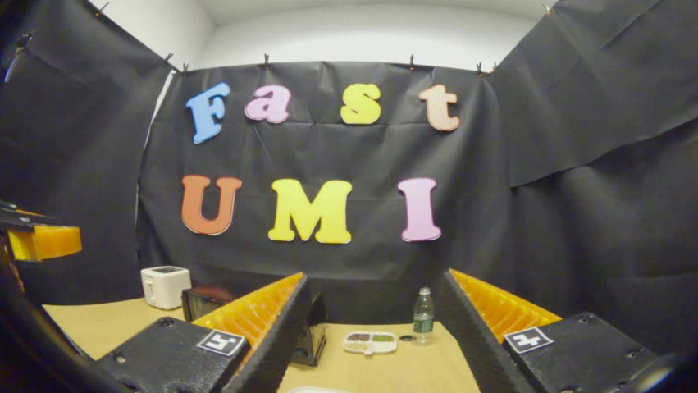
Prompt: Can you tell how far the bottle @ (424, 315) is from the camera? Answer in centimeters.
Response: 63.0 centimeters

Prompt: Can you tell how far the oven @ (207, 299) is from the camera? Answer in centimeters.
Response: 53.4 centimeters

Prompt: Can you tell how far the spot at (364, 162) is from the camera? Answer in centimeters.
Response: 117.7 centimeters

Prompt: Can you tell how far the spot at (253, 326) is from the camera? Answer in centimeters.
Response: 10.1 centimeters

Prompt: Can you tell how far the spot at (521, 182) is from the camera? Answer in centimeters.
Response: 91.3 centimeters

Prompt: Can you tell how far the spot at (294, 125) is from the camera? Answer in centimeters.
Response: 124.7 centimeters

